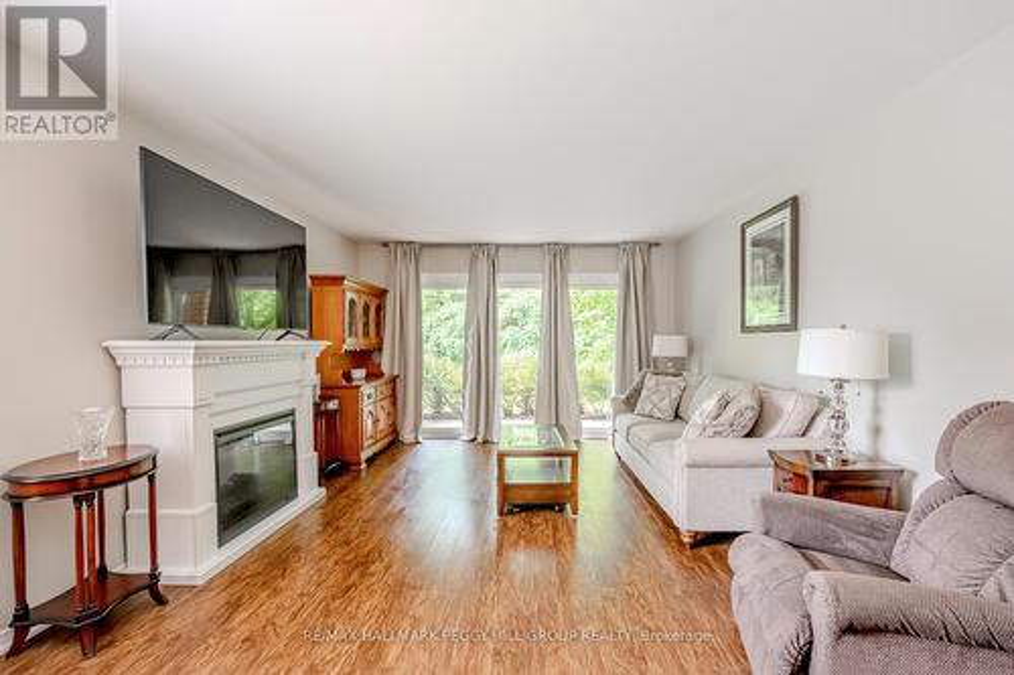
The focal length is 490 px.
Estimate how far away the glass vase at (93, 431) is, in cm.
209.0
